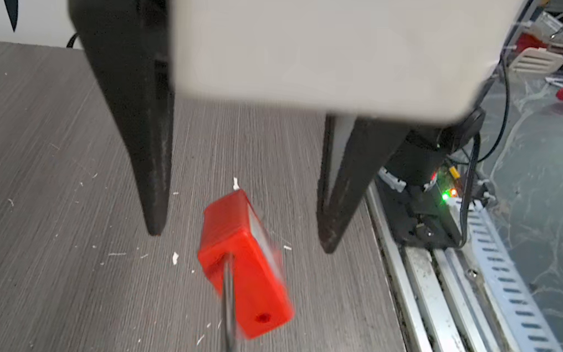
Q1. Range to pixel (18, 274), in mm? No need to be exact. Leave out the unit.
A1. 311

Q2. Measure pixel (465, 289) to pixel (484, 153), straight line. Give it in mm. No need to be exact. Leave out the unit.
A2. 228

Q3. Tell me how far it is between pixel (129, 23) and pixel (18, 274). Give it in mm. No need to be exact. Leave out the unit.
A3. 322

Q4. In this photo, does pixel (465, 289) lie less than 220 millimetres from the point the shot was taken from?
A4. No

Q5. What's the range from the camera to pixel (106, 70), in mm? No need to be exact. Leave out the unit.
A5. 99

Q6. Which is closer to the camera if you compare pixel (419, 202) and pixel (129, 23)?
A6. pixel (129, 23)

